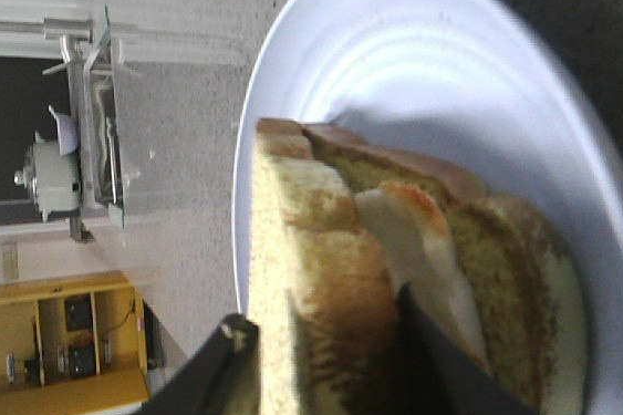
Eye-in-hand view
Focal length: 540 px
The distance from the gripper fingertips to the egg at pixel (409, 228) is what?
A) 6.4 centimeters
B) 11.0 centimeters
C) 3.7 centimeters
C)

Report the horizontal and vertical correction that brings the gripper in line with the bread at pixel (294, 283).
Left by 0.6 centimeters and up by 1.9 centimeters.

